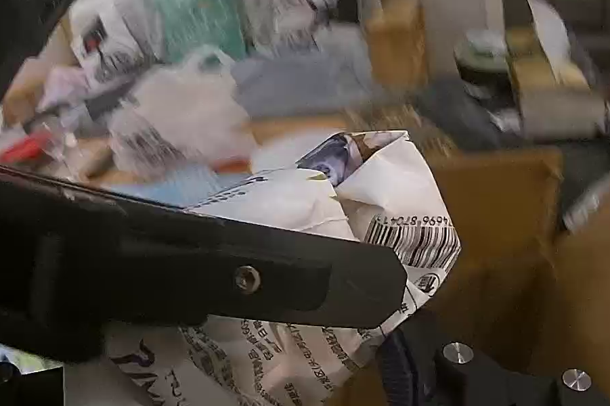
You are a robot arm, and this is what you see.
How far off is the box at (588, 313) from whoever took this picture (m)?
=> 0.166 m.
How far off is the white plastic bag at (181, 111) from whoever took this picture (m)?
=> 0.590 m.
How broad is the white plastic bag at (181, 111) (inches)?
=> 6.1 in.
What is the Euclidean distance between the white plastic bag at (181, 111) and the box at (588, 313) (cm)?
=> 54.6 cm.
